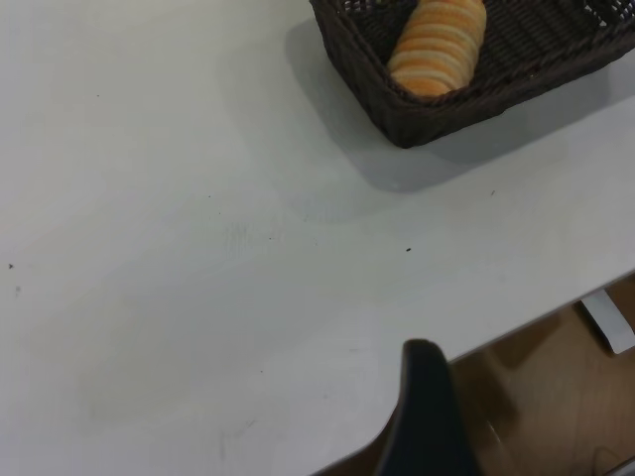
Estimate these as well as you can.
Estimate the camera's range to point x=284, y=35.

That's 560mm.

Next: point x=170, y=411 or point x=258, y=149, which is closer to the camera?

It's point x=170, y=411.

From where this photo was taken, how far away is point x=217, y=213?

Maybe 480mm.

